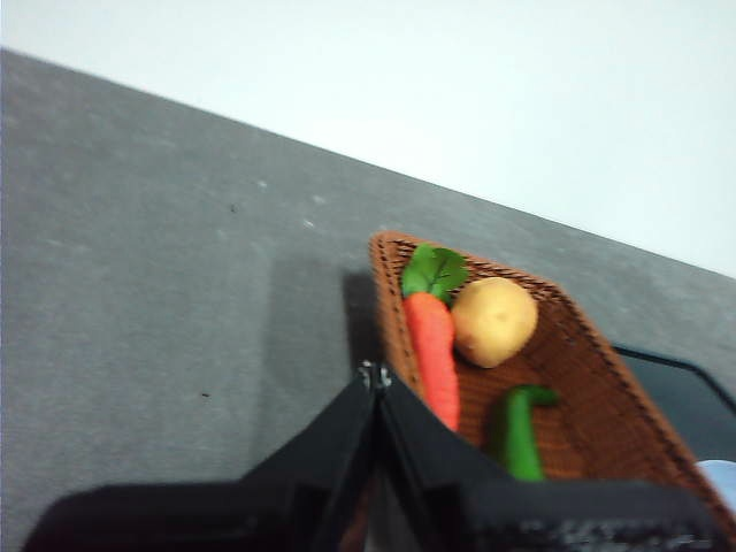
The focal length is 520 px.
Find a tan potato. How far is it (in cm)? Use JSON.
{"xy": [493, 321], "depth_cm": 37.3}
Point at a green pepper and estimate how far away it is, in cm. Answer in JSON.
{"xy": [518, 432], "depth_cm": 30.9}
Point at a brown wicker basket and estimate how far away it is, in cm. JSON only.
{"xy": [598, 390], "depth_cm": 38.2}
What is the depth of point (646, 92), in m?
0.816
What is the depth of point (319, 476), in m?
0.079
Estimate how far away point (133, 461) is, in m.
0.246
